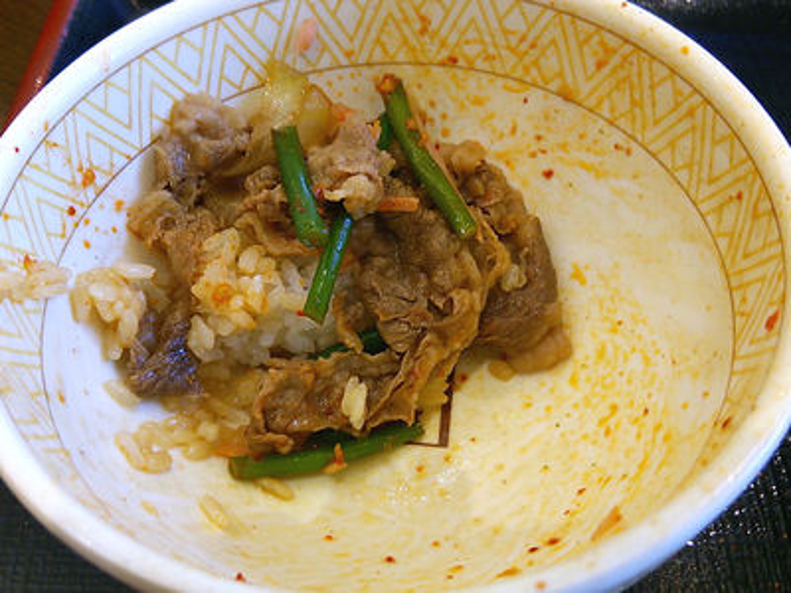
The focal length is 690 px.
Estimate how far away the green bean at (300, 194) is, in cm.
16.1
